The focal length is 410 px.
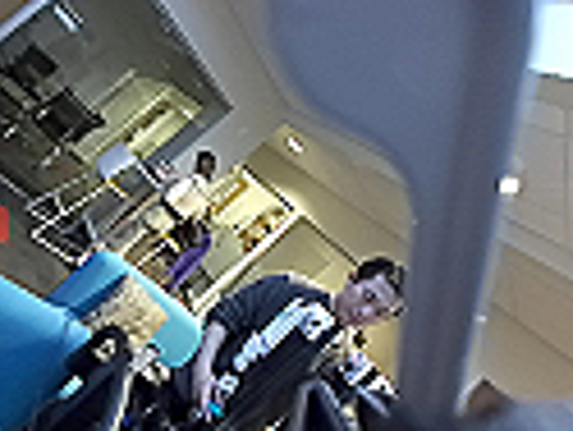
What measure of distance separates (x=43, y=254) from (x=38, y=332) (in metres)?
2.806

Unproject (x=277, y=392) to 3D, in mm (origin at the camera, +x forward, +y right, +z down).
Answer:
(1372, -32, 596)

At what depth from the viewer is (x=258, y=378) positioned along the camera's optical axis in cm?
139.5

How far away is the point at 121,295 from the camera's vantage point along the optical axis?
2084 millimetres

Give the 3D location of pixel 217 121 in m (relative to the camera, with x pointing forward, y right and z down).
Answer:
(4.878, -0.819, -1.115)

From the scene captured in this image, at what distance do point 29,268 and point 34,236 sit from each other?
1.896 feet

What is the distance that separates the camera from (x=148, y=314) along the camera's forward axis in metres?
2.211

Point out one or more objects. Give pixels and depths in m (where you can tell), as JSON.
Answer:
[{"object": "control rig", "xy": [281, 332], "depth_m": 1.412}, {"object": "pale blurred bar", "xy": [456, 231]}]

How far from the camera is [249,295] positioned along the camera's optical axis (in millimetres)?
1618

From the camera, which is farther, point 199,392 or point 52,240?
point 52,240

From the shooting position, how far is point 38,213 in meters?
4.056

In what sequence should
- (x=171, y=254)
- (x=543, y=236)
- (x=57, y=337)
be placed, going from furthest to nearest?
(x=171, y=254)
(x=543, y=236)
(x=57, y=337)

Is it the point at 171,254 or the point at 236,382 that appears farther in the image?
the point at 171,254

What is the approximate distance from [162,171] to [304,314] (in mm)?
3296

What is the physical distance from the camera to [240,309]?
1598 mm

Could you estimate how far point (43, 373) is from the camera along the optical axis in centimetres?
114.1

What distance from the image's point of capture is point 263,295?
162.2 cm

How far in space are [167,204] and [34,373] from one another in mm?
2841
